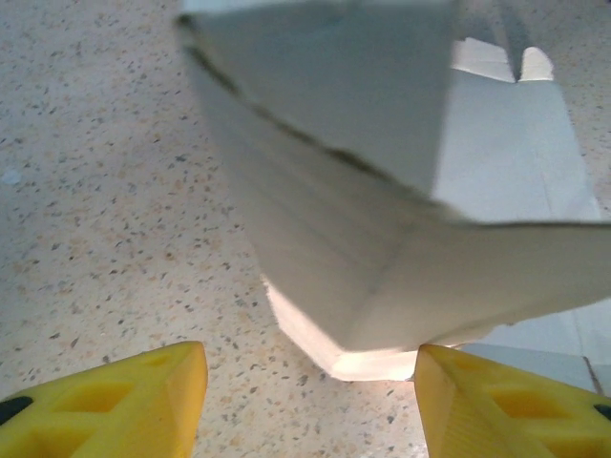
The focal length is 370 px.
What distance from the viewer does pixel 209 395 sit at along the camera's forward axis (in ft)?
0.47

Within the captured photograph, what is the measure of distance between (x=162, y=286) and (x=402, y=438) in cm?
11.7

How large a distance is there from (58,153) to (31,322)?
0.260ft

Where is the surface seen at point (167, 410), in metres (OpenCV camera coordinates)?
(-0.027, 0.035, 0.071)

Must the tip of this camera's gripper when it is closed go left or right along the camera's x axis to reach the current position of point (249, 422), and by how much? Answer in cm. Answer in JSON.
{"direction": "left", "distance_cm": 2.3}

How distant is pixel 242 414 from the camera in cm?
14.3

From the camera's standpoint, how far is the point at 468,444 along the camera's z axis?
0.07 m

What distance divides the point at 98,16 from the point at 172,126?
0.09 metres

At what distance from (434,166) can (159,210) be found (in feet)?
0.51

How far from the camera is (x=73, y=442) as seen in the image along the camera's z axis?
0.196 feet

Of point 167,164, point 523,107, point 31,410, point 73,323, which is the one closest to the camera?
point 31,410

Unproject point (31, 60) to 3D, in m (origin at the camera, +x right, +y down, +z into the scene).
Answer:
(-0.143, -0.088, 0.192)

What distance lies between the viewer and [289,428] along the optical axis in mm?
144

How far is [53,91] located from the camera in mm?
187

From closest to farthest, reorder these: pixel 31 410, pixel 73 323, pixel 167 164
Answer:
pixel 31 410, pixel 73 323, pixel 167 164

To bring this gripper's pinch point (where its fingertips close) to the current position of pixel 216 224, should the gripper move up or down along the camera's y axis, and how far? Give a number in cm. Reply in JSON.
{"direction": "up", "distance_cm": 3.6}

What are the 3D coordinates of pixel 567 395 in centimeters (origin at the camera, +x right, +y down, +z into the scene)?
(4.7, 3.0, 6.5)

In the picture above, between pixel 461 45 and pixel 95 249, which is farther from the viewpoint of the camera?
pixel 461 45

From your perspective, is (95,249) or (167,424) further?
(95,249)

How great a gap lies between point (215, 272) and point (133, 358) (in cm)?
8.5

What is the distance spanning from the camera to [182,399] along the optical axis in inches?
3.11

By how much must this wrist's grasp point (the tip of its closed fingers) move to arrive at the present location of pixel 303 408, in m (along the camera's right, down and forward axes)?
(-0.002, 0.038, 0.055)

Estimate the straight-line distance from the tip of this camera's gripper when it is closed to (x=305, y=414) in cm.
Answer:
6.7

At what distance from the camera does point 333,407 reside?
15.0 centimetres

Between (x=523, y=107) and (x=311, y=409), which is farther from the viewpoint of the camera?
(x=523, y=107)

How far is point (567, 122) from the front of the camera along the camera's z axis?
0.26 metres

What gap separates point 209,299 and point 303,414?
6.1 cm
